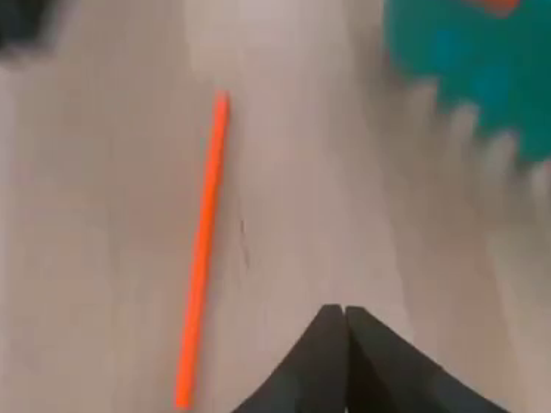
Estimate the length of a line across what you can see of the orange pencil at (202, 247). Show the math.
Real span ≈ 16.2 cm
Opposite edges: (181, 409), (223, 92)
Apparent span = √((223 - 181)² + (409 - 92)²) = 320 px
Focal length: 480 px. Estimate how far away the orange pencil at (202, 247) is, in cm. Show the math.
Distance from the camera = focal length × real span / apparent span = 480 × 16.2 / 320 = 24.3 cm
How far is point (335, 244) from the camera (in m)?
0.239
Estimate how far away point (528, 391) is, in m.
0.223
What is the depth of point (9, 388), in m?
0.209
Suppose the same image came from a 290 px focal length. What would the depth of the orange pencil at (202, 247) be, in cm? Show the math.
Distance from the camera = focal length × real span / apparent span = 290 × 16.2 / 320 = 14.7 cm
